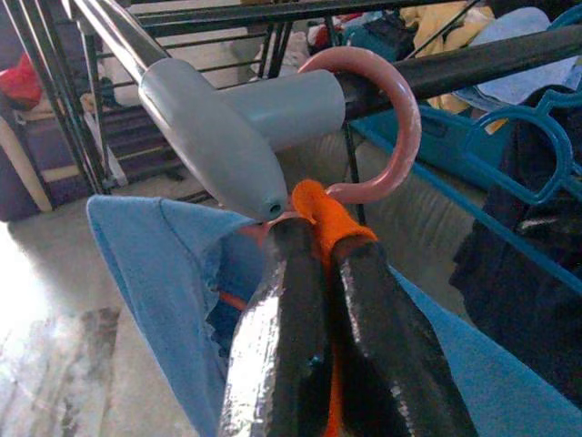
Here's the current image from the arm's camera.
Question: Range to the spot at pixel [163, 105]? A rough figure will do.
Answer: approximately 9 centimeters

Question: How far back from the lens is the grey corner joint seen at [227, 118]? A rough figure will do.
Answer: approximately 8 centimeters

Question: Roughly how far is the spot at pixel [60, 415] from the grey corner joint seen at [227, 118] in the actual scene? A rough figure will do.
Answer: approximately 100 centimeters

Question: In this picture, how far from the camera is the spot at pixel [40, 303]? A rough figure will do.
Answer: approximately 104 centimeters

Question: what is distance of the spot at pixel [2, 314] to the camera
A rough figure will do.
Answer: approximately 101 centimeters

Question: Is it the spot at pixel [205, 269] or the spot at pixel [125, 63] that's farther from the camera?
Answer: the spot at pixel [205, 269]

